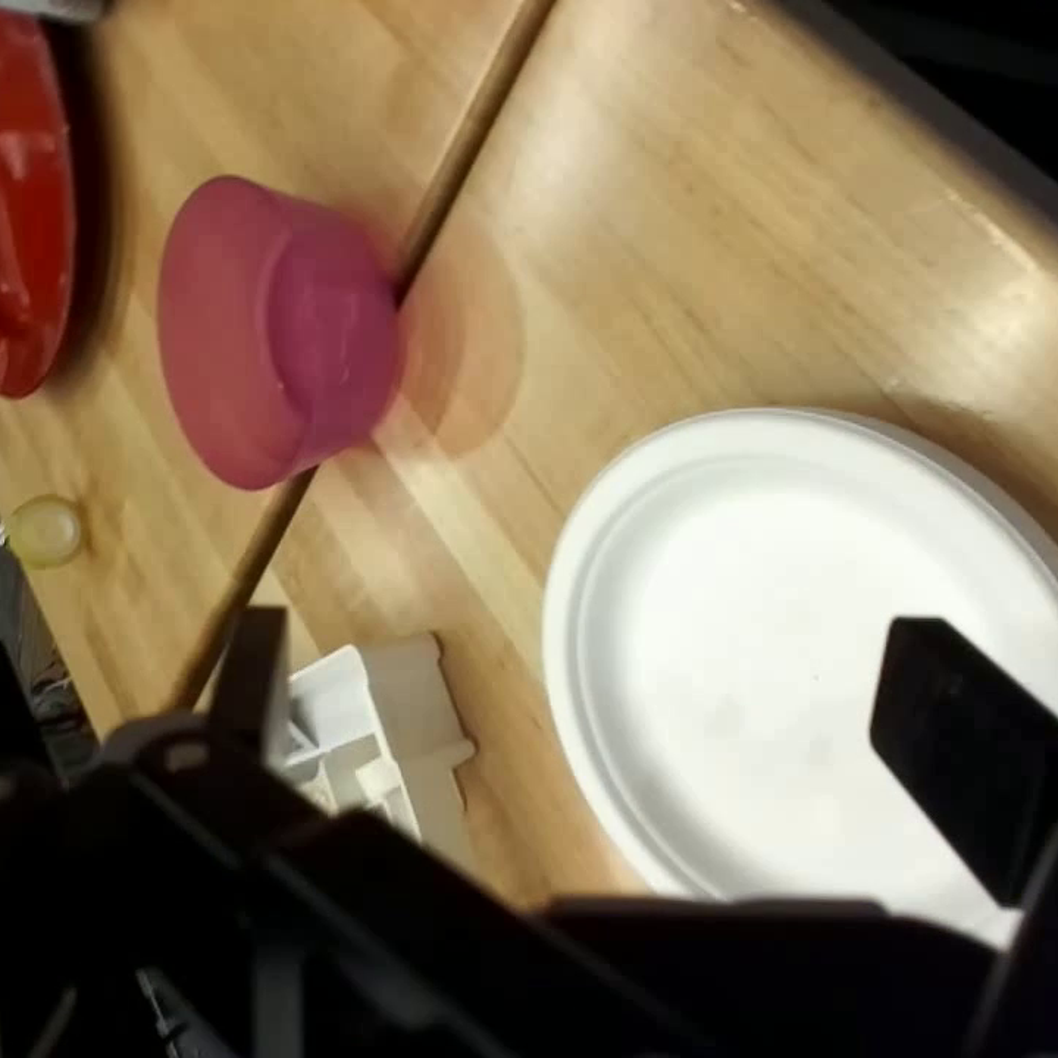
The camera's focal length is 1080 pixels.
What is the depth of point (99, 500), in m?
0.66
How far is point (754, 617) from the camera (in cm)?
30.2
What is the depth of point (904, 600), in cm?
26.9
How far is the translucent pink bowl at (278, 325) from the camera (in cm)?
39.6
